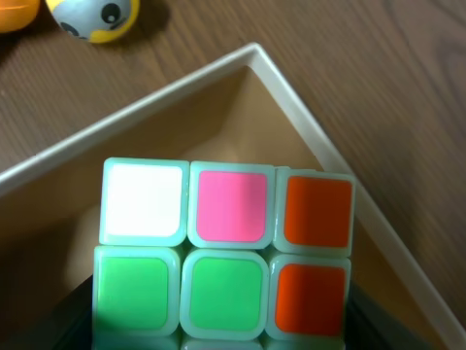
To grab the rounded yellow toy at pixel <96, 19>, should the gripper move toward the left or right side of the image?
left

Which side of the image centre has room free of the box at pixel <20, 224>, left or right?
right

